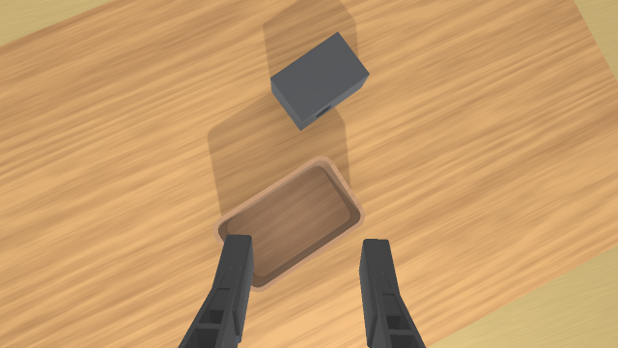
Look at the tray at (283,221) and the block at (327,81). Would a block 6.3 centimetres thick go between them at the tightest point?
No

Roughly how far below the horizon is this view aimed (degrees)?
84

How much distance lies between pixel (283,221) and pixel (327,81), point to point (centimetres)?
12.1

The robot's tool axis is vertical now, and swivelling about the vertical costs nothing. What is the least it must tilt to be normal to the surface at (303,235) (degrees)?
0

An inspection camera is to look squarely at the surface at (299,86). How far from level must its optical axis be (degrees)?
90

